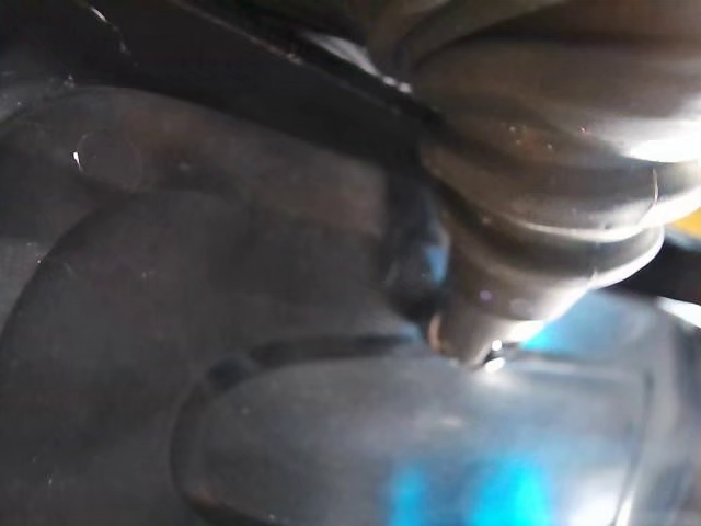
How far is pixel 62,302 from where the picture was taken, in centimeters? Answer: Roughly 7.6 cm.
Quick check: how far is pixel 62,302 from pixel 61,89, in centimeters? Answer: Roughly 4.8 cm.
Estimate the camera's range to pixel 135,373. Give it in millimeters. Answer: Roughly 83 mm.
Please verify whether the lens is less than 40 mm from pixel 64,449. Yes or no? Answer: No.
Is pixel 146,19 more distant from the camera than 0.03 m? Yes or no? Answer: Yes.
